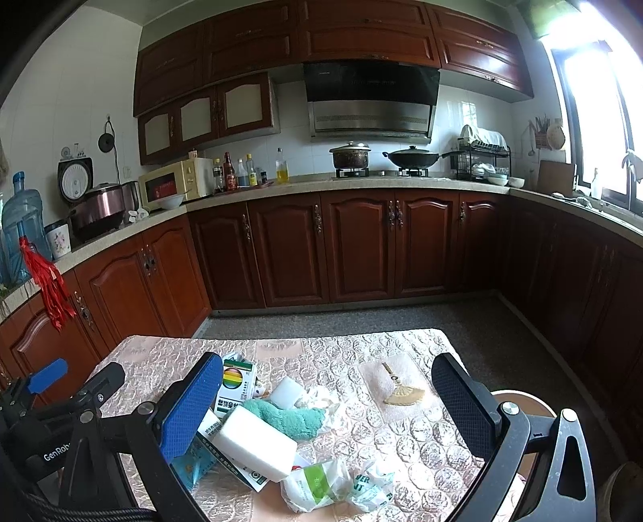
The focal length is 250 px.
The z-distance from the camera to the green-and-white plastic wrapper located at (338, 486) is 0.7 ft.
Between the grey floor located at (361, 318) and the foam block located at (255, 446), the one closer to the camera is the foam block.
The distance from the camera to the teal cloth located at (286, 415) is 0.9 ft.
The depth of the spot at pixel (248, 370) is 1.1 ft.
